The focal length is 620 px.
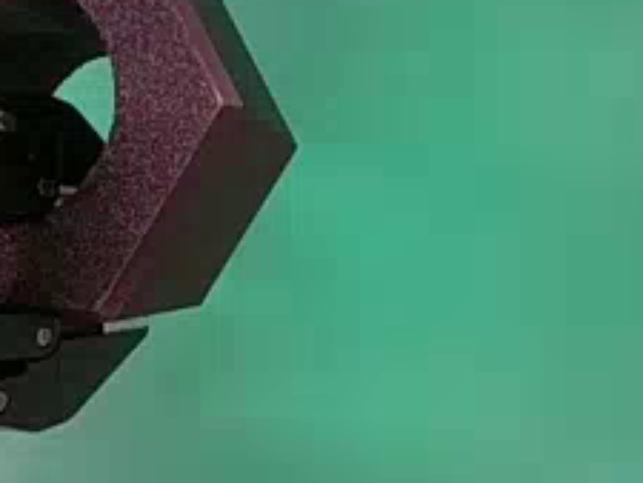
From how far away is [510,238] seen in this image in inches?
13.73

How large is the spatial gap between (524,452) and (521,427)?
1.9cm

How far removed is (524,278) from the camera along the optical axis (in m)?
0.36

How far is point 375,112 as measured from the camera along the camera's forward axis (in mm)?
315

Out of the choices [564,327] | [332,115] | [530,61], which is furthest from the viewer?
[564,327]

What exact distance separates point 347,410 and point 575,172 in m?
0.19

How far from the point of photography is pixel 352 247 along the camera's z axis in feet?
1.04

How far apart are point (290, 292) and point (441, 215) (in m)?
0.09

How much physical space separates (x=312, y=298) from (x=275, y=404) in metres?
0.06

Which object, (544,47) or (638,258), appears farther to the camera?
(638,258)

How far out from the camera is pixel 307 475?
0.33 m

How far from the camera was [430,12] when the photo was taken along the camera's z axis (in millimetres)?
317

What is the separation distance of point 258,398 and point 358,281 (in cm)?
7.8

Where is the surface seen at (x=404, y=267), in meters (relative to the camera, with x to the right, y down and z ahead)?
(0.045, 0.014, 0.329)

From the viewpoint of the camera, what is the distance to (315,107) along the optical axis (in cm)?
30.6

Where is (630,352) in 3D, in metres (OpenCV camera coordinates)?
(0.209, 0.075, 0.393)

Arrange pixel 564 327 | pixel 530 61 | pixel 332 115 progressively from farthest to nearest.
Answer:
1. pixel 564 327
2. pixel 530 61
3. pixel 332 115

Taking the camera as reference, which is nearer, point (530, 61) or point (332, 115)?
point (332, 115)

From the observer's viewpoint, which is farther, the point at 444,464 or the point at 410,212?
the point at 444,464

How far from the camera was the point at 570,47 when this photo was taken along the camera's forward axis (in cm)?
34.6

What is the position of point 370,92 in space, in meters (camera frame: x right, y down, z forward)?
(0.025, -0.075, 0.313)

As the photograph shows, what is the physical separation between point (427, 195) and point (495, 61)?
8.3cm

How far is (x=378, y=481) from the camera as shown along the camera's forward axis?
1.119ft
